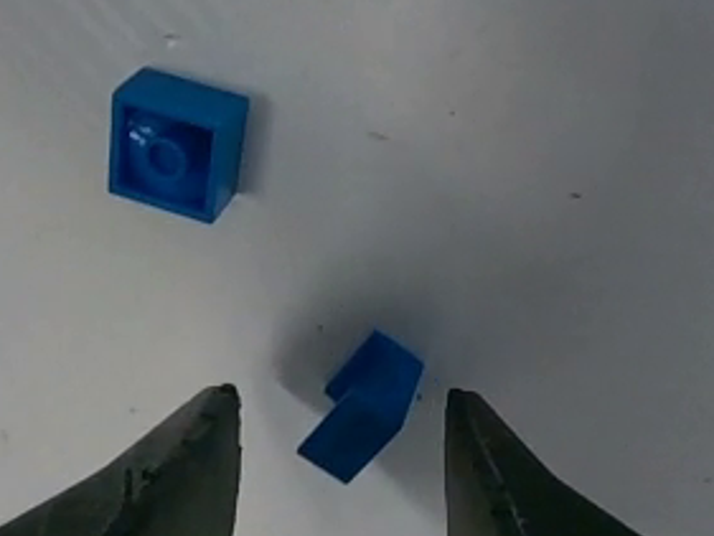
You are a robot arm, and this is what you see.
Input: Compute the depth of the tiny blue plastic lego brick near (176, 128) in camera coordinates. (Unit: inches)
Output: Looks like 5.2 in.
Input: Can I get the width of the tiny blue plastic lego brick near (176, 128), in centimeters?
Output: 1.7 cm wide.
